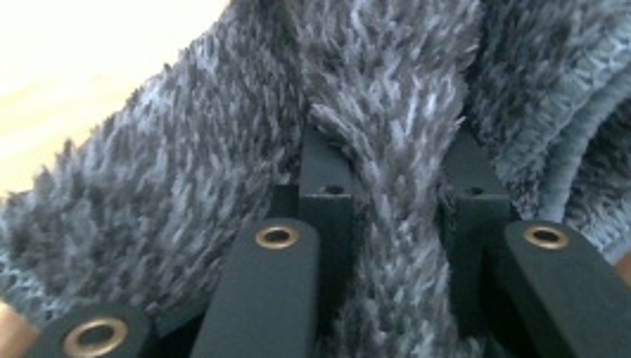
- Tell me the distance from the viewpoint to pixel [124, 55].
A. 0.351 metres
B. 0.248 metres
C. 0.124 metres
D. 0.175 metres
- B
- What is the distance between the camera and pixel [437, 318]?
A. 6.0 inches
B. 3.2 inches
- B
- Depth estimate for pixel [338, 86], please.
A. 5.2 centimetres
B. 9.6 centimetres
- B
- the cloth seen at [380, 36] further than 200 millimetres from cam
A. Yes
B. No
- B
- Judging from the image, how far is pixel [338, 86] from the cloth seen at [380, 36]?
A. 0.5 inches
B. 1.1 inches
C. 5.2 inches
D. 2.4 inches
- A
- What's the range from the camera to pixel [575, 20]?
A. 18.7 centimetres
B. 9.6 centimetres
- B
